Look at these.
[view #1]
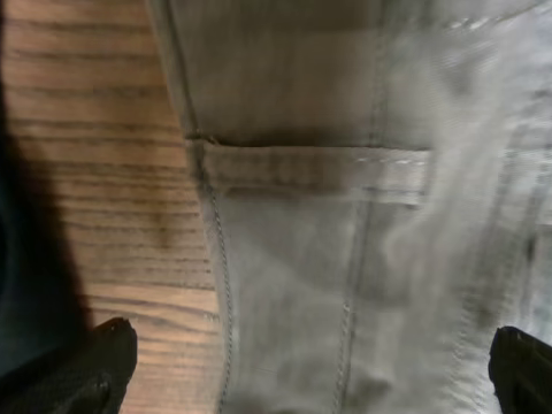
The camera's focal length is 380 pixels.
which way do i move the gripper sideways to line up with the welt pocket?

right

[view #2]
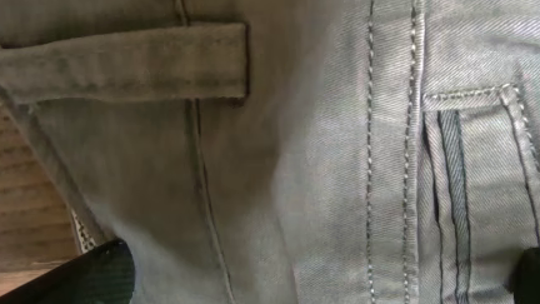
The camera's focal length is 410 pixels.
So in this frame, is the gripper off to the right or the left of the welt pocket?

right

